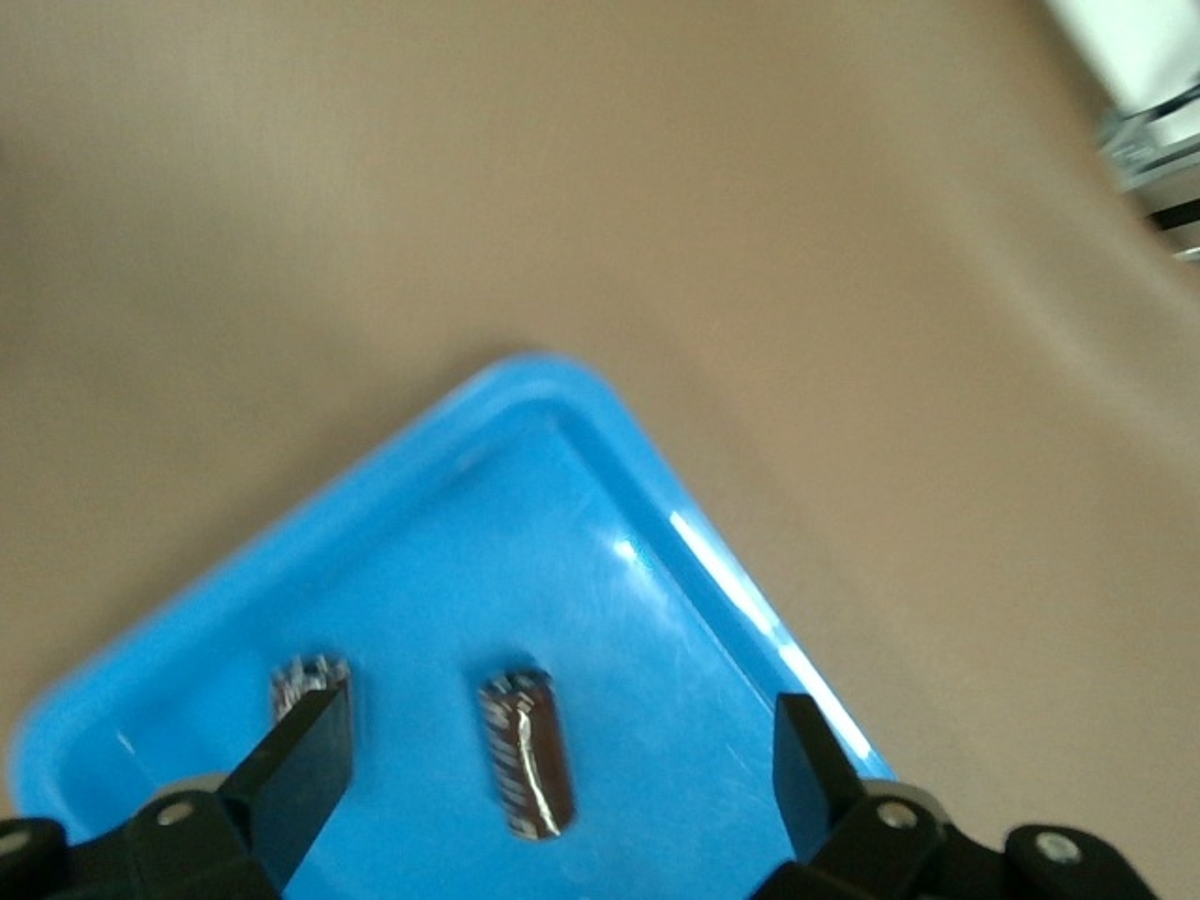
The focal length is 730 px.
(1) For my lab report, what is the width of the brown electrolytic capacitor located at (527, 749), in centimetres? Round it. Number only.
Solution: 3
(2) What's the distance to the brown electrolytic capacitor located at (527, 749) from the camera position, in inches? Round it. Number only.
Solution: 11
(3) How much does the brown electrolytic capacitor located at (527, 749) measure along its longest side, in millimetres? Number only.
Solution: 70
